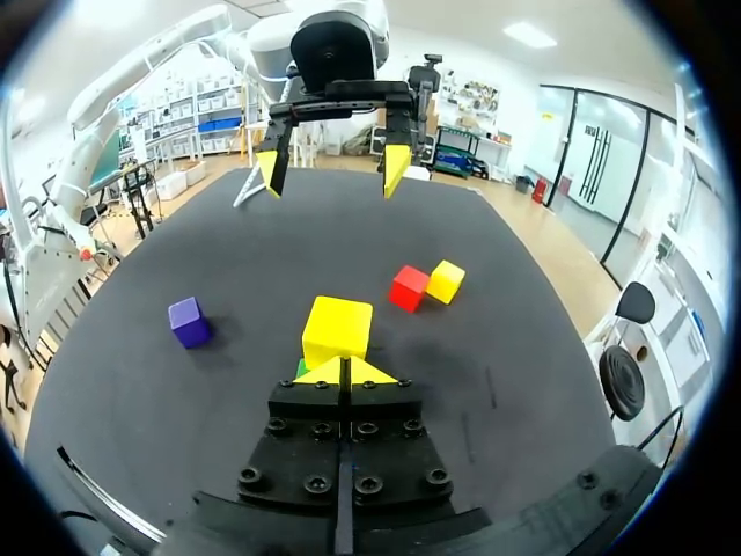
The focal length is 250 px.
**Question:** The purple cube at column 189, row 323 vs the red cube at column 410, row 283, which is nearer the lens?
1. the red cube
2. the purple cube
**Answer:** 2

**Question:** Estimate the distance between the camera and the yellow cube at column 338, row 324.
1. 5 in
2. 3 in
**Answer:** 1

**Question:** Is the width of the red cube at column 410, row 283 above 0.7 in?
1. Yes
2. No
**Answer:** 1

